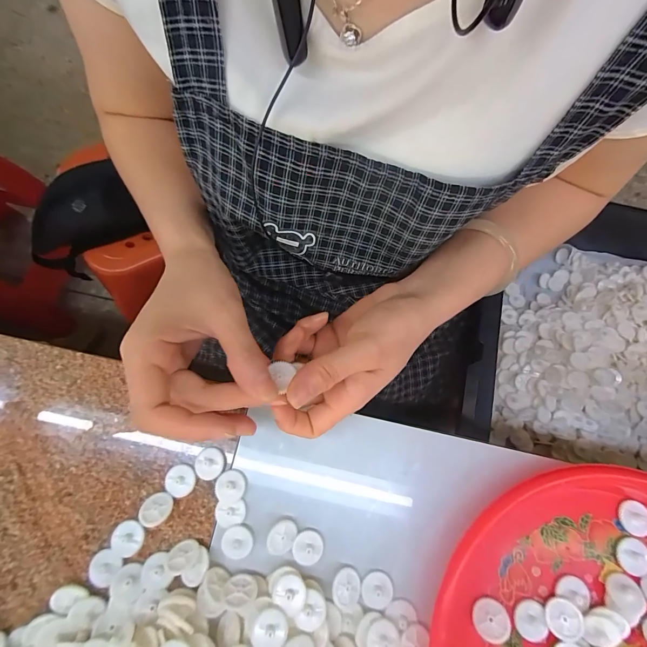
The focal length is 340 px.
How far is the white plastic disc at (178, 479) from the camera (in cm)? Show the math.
Edge pixels: (180, 463), (180, 498)
True span ≈ 2.5 cm
Apparent span = 498 - 463 = 35 px
Distance = focal length * true span / apparent span = 340 * 2.5 / 35 = 24.3 cm
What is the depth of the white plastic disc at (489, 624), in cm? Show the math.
Edge pixels: (492, 598), (492, 644)
True span ≈ 2.9 cm
Apparent span = 644 - 598 = 46 px
Distance = focal length * true span / apparent span = 340 * 2.9 / 46 = 21.4 cm
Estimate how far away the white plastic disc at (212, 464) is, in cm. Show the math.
Edge pixels: (209, 446), (209, 481)
True span ≈ 2.5 cm
Apparent span = 481 - 446 = 35 px
Distance = focal length * true span / apparent span = 340 * 2.5 / 35 = 24.3 cm
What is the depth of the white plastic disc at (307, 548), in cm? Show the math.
Edge pixels: (307, 529), (307, 566)
True span ≈ 2.6 cm
Apparent span = 566 - 529 = 37 px
Distance = focal length * true span / apparent span = 340 * 2.6 / 37 = 23.9 cm
